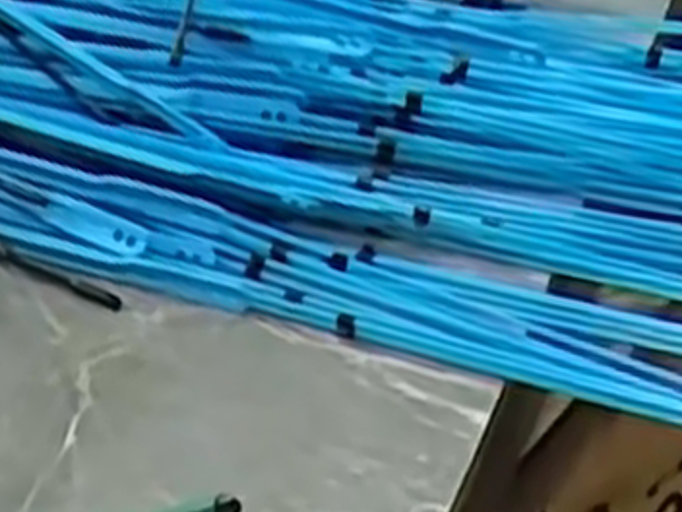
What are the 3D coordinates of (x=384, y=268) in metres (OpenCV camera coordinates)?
(0.015, 0.004, 0.488)

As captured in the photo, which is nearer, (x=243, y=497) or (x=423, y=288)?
(x=243, y=497)

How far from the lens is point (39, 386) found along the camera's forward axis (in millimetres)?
443

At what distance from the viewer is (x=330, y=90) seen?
1.789 ft

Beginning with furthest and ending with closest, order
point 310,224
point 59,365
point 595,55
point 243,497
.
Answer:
point 595,55 → point 310,224 → point 59,365 → point 243,497

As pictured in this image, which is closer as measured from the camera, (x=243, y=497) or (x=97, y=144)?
(x=243, y=497)

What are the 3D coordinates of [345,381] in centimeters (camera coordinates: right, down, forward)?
(0.2, 3.9, 44.4)

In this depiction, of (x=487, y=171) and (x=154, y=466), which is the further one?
(x=487, y=171)

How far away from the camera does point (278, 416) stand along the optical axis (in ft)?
1.404

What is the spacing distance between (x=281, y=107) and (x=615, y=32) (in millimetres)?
166

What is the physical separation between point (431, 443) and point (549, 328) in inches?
2.70

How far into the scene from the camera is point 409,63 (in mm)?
557

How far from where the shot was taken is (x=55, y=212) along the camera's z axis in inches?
19.88

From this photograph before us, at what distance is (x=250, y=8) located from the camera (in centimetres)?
57.2

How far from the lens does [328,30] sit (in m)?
0.565

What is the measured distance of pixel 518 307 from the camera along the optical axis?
0.476 metres

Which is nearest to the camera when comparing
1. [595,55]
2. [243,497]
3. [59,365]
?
[243,497]

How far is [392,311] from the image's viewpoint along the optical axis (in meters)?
0.465

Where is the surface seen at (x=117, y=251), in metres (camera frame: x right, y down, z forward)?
(-0.077, -0.002, 0.489)

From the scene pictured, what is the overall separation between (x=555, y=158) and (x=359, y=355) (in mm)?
133

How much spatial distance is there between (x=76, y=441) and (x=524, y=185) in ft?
0.666

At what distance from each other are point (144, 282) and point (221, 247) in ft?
0.096

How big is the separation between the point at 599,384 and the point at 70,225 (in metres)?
0.191
